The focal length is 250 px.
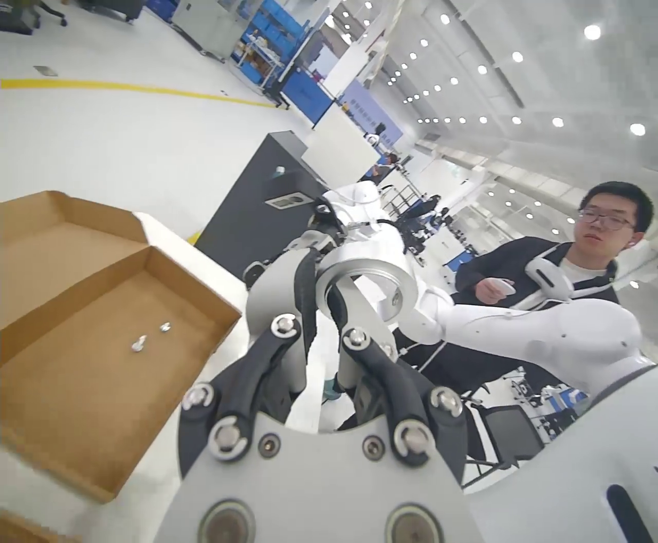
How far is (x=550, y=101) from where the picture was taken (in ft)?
15.963

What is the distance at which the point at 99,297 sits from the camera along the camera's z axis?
39.3 centimetres

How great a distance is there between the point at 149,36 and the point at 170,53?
1.286 ft

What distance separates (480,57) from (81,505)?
28.690 feet

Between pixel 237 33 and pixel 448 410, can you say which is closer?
pixel 448 410

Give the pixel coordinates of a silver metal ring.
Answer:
(365, 288)

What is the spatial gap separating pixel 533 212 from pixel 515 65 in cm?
340.8

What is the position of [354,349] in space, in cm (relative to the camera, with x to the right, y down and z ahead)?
(1.2, 2.6, 8.6)

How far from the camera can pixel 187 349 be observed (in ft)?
1.447

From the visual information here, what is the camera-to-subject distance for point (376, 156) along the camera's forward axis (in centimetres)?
102.8

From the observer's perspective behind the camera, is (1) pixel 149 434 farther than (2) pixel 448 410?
Yes

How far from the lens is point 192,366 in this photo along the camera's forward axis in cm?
42.9

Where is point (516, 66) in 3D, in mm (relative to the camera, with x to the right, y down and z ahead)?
(4318, -4578, 4890)

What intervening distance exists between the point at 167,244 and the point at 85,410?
0.362m

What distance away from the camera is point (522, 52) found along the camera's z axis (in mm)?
4521

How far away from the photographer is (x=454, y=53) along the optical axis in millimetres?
5749

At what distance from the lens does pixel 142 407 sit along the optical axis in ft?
1.132

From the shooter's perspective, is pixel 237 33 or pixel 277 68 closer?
pixel 237 33
